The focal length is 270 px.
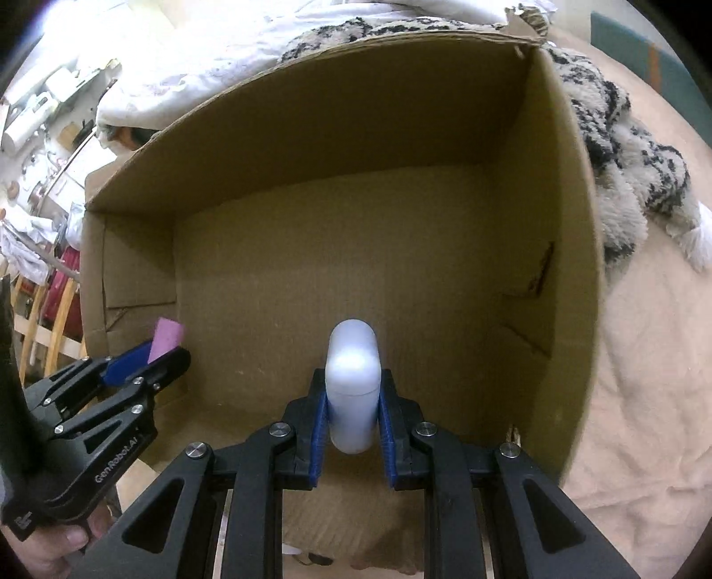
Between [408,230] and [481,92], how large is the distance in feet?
0.307

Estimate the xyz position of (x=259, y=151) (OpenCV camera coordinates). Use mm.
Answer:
(-49, -74, 119)

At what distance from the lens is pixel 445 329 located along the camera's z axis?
156 mm

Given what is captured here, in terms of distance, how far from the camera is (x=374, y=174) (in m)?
0.156

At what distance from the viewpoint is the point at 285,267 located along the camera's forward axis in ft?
0.596

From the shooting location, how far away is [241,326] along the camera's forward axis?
0.198m

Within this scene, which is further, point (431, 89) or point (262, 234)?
point (262, 234)

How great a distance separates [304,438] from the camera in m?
0.071

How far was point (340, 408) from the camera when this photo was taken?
0.308 feet

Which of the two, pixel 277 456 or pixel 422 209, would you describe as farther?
pixel 422 209

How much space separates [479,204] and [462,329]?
75 mm

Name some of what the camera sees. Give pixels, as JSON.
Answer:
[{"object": "shaggy black-and-white throw", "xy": [623, 147]}, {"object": "peach bedsheet", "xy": [645, 401]}]

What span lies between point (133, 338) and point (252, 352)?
0.377 ft

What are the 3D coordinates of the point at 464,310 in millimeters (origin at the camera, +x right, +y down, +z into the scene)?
(64, 8, 151)

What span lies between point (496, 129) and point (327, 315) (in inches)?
5.73

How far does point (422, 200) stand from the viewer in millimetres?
151

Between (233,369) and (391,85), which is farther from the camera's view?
(233,369)

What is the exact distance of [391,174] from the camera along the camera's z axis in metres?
0.153
